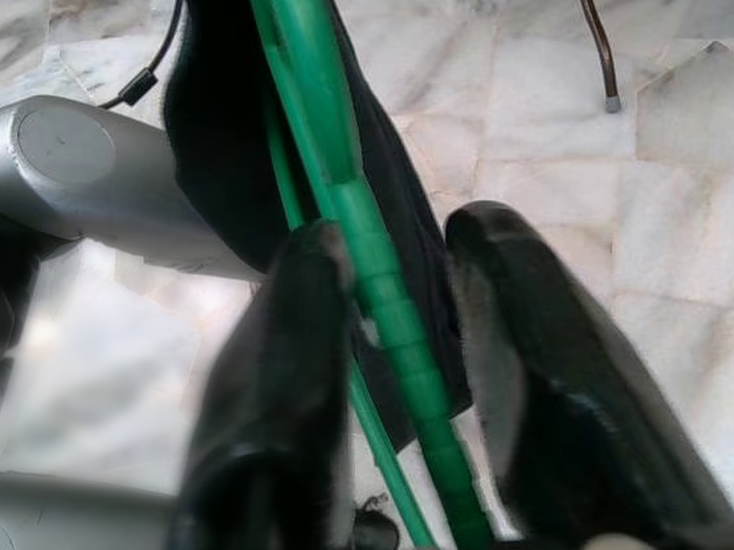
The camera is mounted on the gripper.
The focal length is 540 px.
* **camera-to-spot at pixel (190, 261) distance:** 357 mm
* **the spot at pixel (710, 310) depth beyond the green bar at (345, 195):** 751 mm
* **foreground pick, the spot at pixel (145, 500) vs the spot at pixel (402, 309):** The spot at pixel (402, 309)
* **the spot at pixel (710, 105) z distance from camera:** 990 mm
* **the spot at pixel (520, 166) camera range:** 1019 mm
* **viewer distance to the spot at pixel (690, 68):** 1033 mm
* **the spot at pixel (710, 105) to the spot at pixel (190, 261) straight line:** 1039 mm
